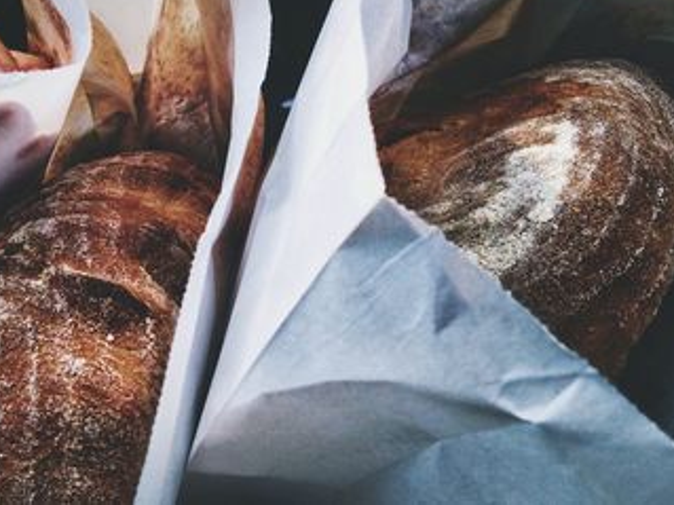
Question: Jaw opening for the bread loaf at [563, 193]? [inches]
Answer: 4.5 in

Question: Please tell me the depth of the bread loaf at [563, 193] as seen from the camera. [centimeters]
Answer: 56.8 cm

